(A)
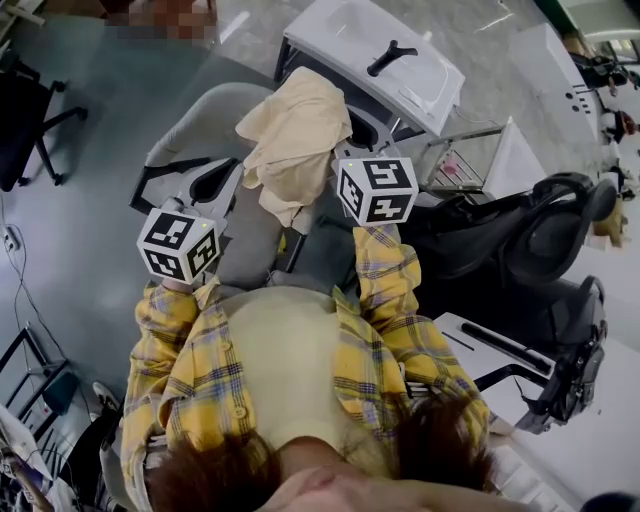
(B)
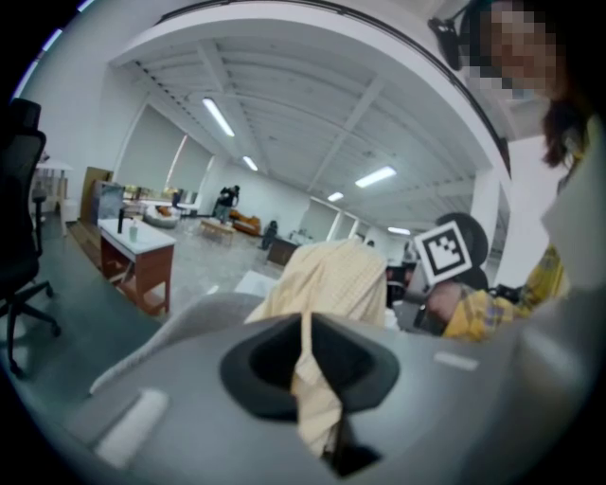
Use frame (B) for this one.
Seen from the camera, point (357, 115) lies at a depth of 1.3 m.
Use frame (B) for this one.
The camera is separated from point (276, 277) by 3.0 m.
